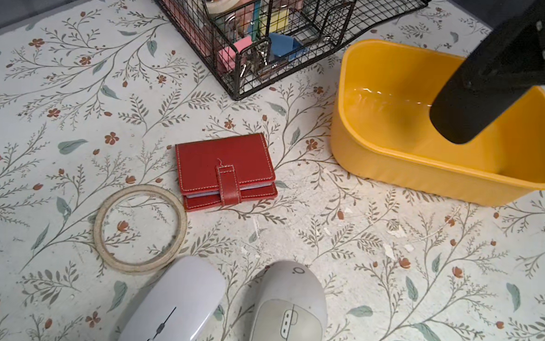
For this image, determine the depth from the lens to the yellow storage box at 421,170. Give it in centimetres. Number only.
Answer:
34.6
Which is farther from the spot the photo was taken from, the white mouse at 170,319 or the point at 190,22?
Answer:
point at 190,22
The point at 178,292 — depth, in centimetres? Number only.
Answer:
26.0
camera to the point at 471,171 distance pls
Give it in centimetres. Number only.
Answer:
33.2
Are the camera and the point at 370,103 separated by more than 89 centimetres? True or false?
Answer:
False
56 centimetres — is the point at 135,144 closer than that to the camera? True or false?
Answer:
True
